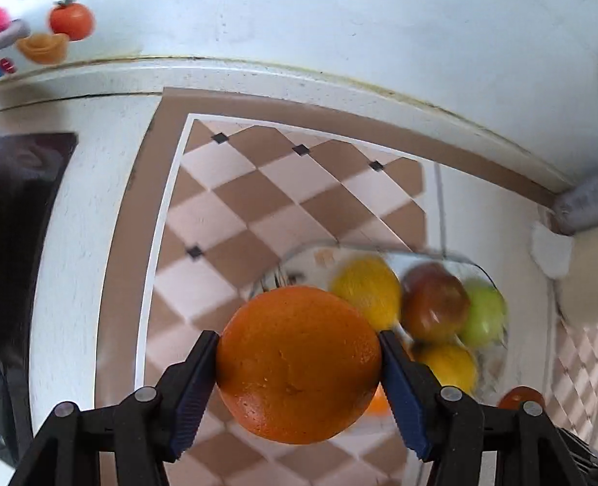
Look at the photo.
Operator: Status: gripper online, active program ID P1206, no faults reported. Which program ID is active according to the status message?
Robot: P1206
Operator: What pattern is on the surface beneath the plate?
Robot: Brown and pale pink diamond checks
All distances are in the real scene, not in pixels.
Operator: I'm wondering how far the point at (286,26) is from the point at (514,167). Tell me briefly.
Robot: About 37.3cm.
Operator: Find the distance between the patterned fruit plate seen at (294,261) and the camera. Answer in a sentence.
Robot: I'd say 24.3cm.
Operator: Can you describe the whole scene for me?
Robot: A two-fingered black gripper is holding an orange above a surface with a checked covering. Behind the orange is a plate of fruit, including yellow, reddish and green pieces. A white wall runs along the top, and part of a dark object is visible at the left edge.
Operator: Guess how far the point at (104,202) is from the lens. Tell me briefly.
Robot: Roughly 24.7cm from the viewpoint.
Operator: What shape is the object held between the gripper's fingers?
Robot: It is round, like a slightly flattened ball.
